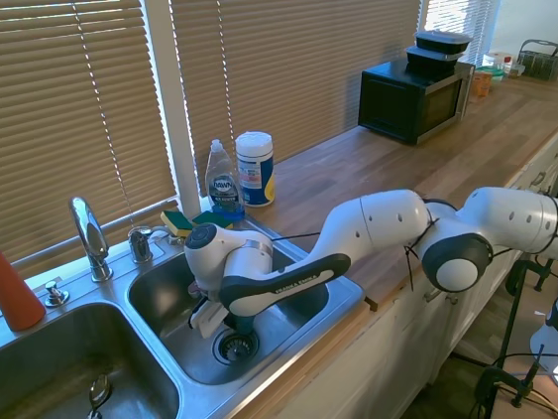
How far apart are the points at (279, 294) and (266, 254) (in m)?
0.10
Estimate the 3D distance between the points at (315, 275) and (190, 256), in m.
0.26
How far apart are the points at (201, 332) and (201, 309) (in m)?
0.05
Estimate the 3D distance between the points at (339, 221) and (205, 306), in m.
0.37
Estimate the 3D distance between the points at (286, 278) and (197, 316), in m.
0.26
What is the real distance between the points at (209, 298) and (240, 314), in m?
0.14
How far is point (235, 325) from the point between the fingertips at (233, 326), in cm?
1.9
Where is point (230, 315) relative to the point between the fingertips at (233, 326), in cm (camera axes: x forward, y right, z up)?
-5.0, -0.1, 4.5
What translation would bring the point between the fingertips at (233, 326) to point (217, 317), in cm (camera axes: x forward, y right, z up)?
-11.0, -2.1, 6.0
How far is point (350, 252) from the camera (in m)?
0.73
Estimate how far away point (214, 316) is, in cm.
90.4
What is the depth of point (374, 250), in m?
0.75
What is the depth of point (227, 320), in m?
0.97
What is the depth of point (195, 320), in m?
0.86
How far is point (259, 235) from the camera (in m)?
0.84
